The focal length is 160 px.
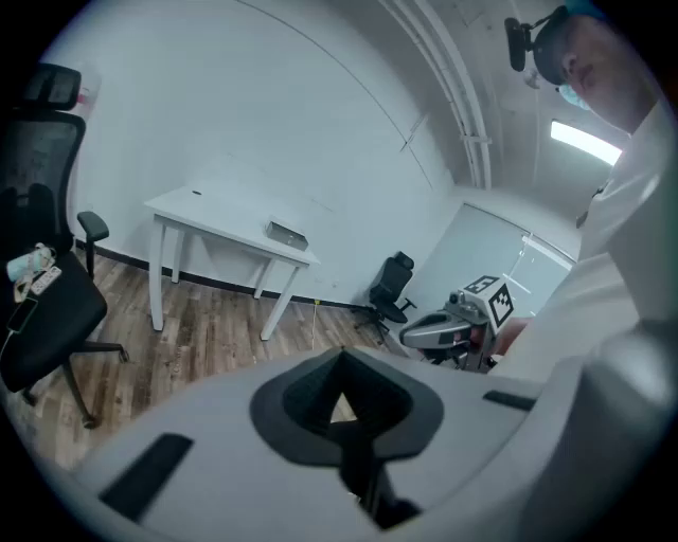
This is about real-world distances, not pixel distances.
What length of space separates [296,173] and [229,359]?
1.304m

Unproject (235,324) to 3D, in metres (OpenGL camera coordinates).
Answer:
(-0.761, -0.401, -1.015)

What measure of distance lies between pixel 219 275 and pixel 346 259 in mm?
1218

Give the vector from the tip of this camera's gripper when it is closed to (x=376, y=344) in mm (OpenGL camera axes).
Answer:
(433, -851, -1689)

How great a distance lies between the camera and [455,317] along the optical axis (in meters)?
0.230

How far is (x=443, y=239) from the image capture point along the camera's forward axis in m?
2.016

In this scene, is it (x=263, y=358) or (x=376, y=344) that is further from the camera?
(x=376, y=344)

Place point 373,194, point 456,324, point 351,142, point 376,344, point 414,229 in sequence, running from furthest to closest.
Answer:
1. point 414,229
2. point 376,344
3. point 373,194
4. point 351,142
5. point 456,324

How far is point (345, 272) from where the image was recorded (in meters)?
1.808

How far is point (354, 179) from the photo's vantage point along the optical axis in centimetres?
124.9

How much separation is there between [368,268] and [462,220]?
152.3 centimetres

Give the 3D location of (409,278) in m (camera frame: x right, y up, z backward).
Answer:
(0.973, -0.129, -2.133)

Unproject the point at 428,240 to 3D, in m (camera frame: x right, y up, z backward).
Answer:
(1.304, 0.428, -2.163)

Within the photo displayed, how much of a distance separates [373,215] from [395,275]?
91.0 cm

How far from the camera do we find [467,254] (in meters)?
1.759

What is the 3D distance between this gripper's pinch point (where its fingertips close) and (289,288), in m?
0.820

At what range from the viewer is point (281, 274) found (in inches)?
55.75

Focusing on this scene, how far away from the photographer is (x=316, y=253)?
1472mm

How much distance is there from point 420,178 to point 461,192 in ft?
3.153

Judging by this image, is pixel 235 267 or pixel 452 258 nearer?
pixel 235 267

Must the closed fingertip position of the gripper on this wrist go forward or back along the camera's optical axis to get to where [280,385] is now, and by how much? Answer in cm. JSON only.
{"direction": "back", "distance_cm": 5.0}

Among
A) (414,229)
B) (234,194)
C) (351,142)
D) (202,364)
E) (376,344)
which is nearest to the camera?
(202,364)

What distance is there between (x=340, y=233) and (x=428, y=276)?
1429mm

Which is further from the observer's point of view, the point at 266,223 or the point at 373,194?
the point at 373,194

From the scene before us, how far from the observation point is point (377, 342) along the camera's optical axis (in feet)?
6.094

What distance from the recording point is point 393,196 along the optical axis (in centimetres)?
154.8

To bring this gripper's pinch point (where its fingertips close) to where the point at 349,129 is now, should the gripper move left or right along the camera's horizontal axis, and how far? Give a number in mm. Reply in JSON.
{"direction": "right", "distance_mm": 61}
